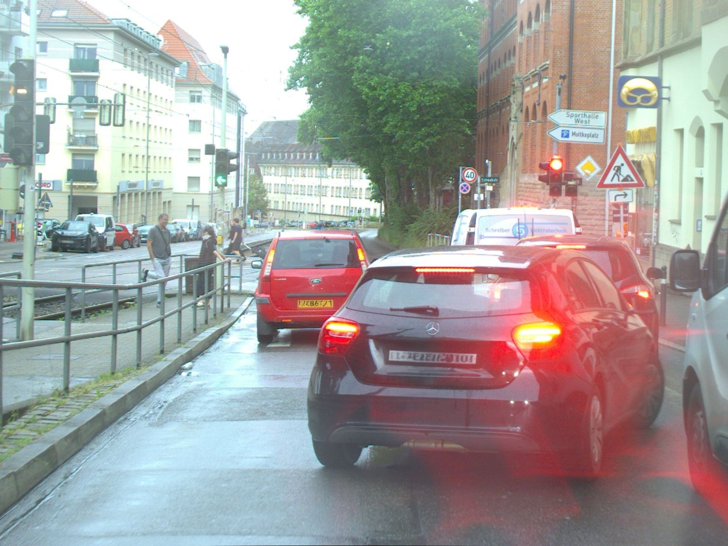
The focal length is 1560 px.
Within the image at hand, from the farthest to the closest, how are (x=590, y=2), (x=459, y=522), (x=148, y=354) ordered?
(x=590, y=2) → (x=148, y=354) → (x=459, y=522)

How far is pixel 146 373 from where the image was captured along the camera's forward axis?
15.2 meters

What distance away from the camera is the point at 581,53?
59445 mm

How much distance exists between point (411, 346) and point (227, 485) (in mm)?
1389

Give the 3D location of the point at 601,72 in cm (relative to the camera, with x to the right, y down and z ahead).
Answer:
(906, -758, 5952)

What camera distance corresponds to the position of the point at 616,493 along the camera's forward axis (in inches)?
355

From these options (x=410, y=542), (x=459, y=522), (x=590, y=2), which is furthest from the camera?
(x=590, y=2)

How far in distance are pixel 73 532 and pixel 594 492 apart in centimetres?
306

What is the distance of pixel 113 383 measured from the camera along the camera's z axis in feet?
46.0

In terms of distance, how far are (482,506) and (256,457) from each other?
213 cm

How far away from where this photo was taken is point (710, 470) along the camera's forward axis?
30.0 feet

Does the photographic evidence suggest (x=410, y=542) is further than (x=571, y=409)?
No

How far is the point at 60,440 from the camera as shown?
9993 mm

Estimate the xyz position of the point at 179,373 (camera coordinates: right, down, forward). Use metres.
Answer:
(-1.85, 1.01, 15.65)

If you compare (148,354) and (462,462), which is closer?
(462,462)

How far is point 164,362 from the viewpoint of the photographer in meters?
16.9

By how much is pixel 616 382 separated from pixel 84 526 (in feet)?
10.2

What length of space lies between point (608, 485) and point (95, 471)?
3.17 m

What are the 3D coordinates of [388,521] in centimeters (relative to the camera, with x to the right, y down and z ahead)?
(13, 131, 831)

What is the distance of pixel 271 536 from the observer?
307 inches

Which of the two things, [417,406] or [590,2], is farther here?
[590,2]

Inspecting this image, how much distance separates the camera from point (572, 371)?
8.99 m

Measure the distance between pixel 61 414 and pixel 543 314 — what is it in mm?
4117
